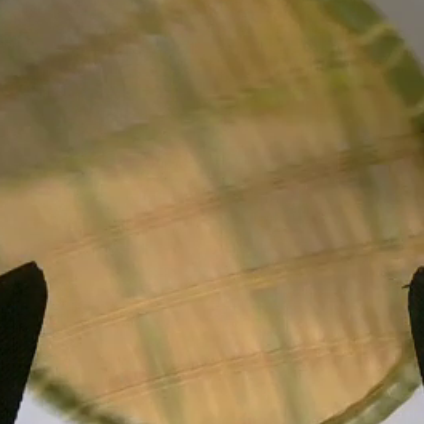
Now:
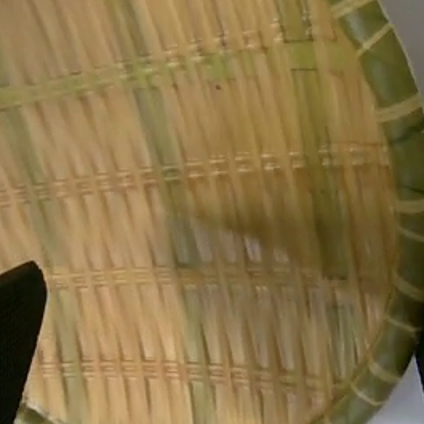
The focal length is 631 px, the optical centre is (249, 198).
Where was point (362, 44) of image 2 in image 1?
moved
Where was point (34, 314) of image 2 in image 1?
on the gripper
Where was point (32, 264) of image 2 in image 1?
on the gripper
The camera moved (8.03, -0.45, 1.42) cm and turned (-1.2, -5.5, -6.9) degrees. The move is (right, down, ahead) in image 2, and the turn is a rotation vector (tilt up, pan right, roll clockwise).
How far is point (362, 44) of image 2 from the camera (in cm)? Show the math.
Match in image 1: it moved, so can't triangulate
Depth by eye ~ 11.9 cm
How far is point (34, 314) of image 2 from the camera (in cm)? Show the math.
Match in image 1: it moves with the camera, so can't triangulate
Depth by eye ~ 14.5 cm
